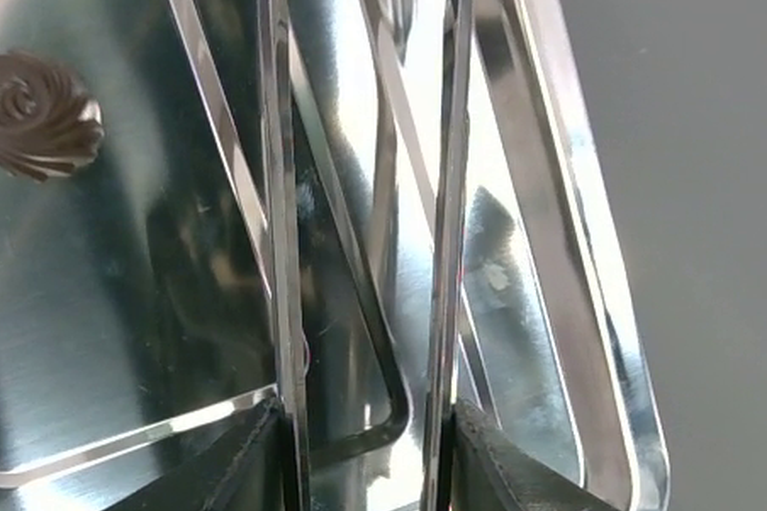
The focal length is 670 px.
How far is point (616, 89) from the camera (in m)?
0.176
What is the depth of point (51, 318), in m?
0.162
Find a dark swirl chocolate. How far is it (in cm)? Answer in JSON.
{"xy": [31, 116], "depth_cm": 14.1}
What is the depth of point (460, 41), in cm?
16.6
